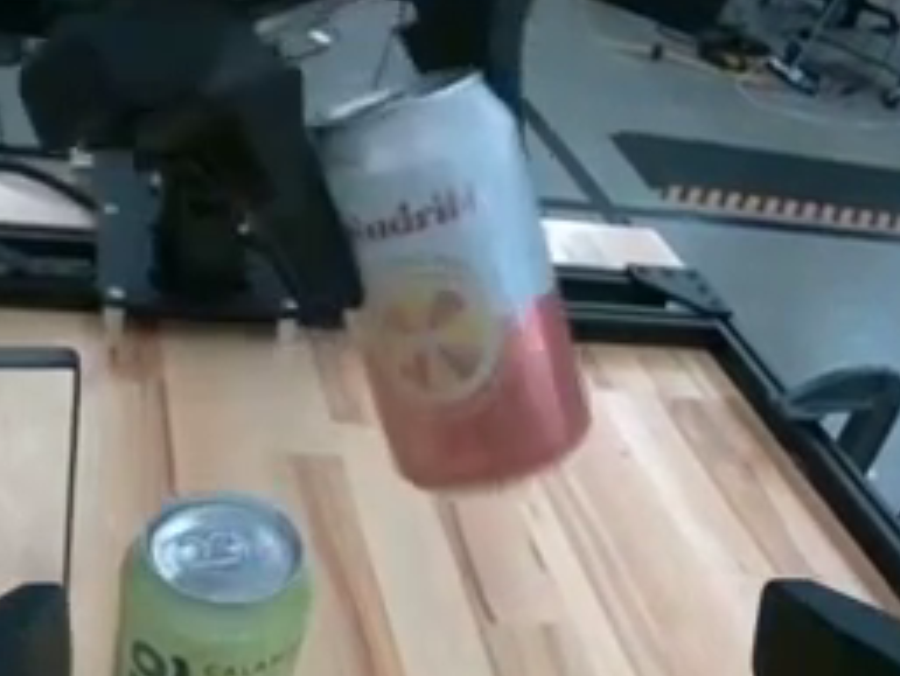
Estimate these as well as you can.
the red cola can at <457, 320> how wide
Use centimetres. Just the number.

5.6

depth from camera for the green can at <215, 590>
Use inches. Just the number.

14.2

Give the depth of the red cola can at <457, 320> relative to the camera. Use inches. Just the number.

12.8

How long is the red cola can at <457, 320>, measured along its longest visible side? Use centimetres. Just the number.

11.7

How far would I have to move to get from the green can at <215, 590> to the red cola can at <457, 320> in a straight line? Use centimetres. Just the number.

11.5

